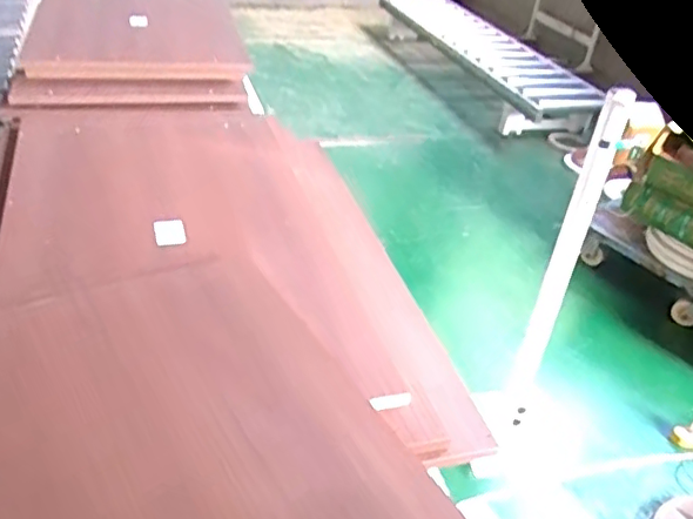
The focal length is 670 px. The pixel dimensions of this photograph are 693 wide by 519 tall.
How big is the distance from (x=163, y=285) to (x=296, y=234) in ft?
0.841

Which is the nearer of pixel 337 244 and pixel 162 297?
pixel 162 297

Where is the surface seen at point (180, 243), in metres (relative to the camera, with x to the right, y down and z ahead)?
(-0.257, -0.025, 1.030)

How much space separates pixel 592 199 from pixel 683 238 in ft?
4.354

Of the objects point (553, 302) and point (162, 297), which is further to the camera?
point (553, 302)

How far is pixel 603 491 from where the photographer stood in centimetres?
192.0

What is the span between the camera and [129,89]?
5.017 feet

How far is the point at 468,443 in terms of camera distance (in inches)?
31.58

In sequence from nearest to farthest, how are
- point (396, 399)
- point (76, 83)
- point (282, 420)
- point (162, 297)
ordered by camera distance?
point (282, 420) → point (396, 399) → point (162, 297) → point (76, 83)

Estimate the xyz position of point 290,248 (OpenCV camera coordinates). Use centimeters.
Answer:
(-9.2, -1.8, 109.5)

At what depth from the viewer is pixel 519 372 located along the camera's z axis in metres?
1.965

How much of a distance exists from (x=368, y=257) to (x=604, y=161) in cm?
75.8

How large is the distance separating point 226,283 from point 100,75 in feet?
2.570

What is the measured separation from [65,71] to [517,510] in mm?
1582

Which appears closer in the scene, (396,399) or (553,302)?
(396,399)

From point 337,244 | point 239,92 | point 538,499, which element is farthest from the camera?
point 538,499

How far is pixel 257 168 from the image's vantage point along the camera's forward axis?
123.9cm

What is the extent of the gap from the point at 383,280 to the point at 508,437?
111.8cm

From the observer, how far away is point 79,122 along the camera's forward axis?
141.8cm

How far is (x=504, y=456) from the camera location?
200.8 centimetres

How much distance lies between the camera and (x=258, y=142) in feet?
4.379

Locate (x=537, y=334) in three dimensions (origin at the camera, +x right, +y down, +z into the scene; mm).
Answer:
(552, 216, 1923)

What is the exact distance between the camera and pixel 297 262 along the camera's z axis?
1078 mm
